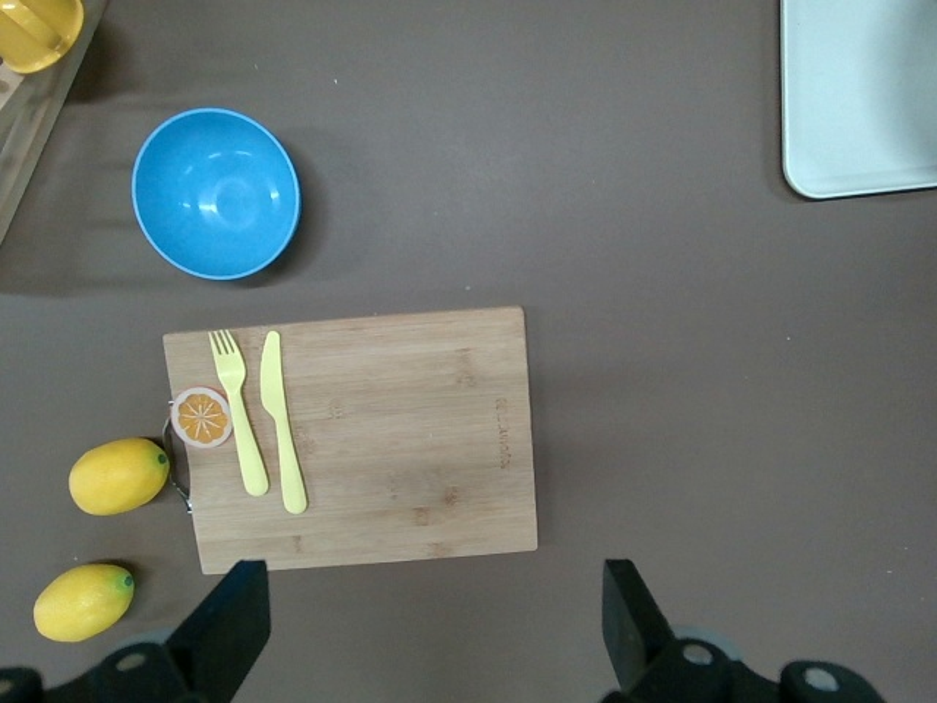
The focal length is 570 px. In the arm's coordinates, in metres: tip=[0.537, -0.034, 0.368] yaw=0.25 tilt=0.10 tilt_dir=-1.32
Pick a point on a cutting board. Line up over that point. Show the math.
Cutting board: pixel (407, 403)
Spot straight below the gripper: (461, 351)
Error right in the image: about -0.051 m
Error up in the image: about -0.047 m
Image right, in the arm's axes = (cos(yaw), sin(yaw)) = (cos(0.25), sin(0.25)) = (0.969, 0.247)
Image up, in the arm's axes = (-sin(yaw), cos(yaw)) = (-0.247, 0.969)
Move = error right * image right + error up * image up = -0.051 * (0.969, 0.247) + (-0.047) * (-0.247, 0.969) = (-0.038, -0.058) m
Goal = tip + move = (0.537, -0.034) + (-0.038, -0.058) = (0.499, -0.092) m
Distance to move = sqrt((-0.038)^2 + (-0.058)^2) = 0.069 m
Lined up before the move (within 0.02 m)? 0.069 >= 0.02, so no
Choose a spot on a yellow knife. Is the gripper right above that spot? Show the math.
Yellow knife: pixel (271, 365)
Spot straight below the gripper: (461, 351)
Error right in the image: about -0.174 m
Error up in the image: about -0.007 m
Image right, in the arm's axes = (cos(yaw), sin(yaw)) = (cos(0.25), sin(0.25)) = (0.969, 0.247)
Image up, in the arm's axes = (-sin(yaw), cos(yaw)) = (-0.247, 0.969)
Move = error right * image right + error up * image up = -0.174 * (0.969, 0.247) + (-0.007) * (-0.247, 0.969) = (-0.167, -0.050) m
Goal = tip + move = (0.537, -0.034) + (-0.167, -0.050) = (0.370, -0.084) m
Distance to move = sqrt((-0.167)^2 + (-0.050)^2) = 0.174 m
Lined up (within 0.02 m)? 0.174 >= 0.02, so no
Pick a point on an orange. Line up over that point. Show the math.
Orange: pixel (199, 416)
Spot straight below the gripper: (461, 351)
Error right in the image: about -0.244 m
Error up in the image: about -0.053 m
Image right, in the arm's axes = (cos(yaw), sin(yaw)) = (cos(0.25), sin(0.25)) = (0.969, 0.247)
Image up, in the arm's axes = (-sin(yaw), cos(yaw)) = (-0.247, 0.969)
Move = error right * image right + error up * image up = -0.244 * (0.969, 0.247) + (-0.053) * (-0.247, 0.969) = (-0.223, -0.112) m
Goal = tip + move = (0.537, -0.034) + (-0.223, -0.112) = (0.314, -0.146) m
Distance to move = sqrt((-0.223)^2 + (-0.112)^2) = 0.250 m
Lined up before the move (within 0.02 m)? 0.250 >= 0.02, so no
